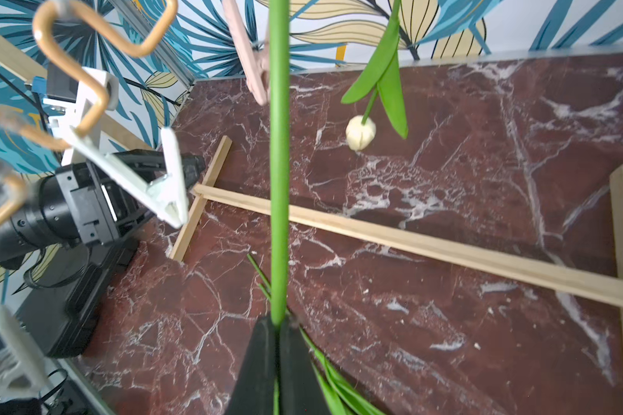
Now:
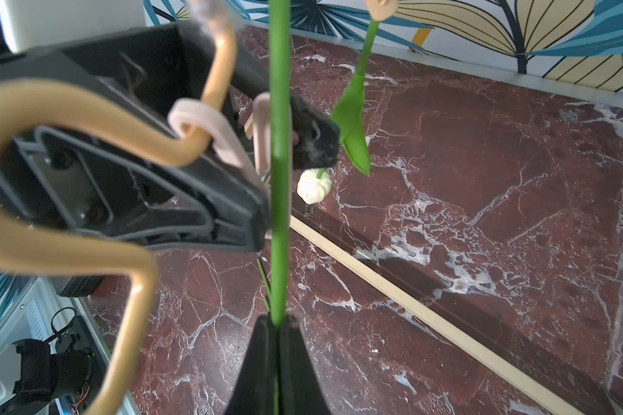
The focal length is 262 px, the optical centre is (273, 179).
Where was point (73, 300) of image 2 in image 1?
[62, 362]
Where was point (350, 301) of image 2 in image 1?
[335, 258]
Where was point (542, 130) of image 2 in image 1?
[440, 89]
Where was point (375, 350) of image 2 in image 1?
[366, 290]
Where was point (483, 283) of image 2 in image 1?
[433, 204]
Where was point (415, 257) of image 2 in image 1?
[378, 204]
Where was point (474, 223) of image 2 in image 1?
[414, 164]
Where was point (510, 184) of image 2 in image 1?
[430, 129]
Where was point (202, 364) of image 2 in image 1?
[210, 374]
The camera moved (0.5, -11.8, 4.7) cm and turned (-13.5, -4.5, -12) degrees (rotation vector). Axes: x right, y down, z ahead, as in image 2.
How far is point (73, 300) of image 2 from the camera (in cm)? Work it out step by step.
In image 1: (62, 362)
Lens distortion: small, but non-square pixels can throw off triangulation
Depth by eye ≈ 56.1 cm
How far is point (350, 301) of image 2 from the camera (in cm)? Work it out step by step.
In image 1: (335, 258)
Lens distortion: small, but non-square pixels can throw off triangulation
Depth by eye ≈ 36.1 cm
